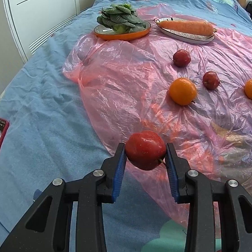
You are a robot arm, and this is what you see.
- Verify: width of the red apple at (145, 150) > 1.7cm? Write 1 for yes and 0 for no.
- 1
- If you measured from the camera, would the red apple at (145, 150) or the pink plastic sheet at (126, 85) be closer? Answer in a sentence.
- The red apple at (145, 150) and the pink plastic sheet at (126, 85) differ in depth, and the closer of them is the red apple.
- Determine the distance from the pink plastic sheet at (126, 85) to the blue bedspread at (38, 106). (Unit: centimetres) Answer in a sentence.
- From the pink plastic sheet at (126, 85) to the blue bedspread at (38, 106) it is 16.7cm.
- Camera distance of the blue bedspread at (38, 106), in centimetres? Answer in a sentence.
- The estimated depth of the blue bedspread at (38, 106) from the camera is 19.6cm.
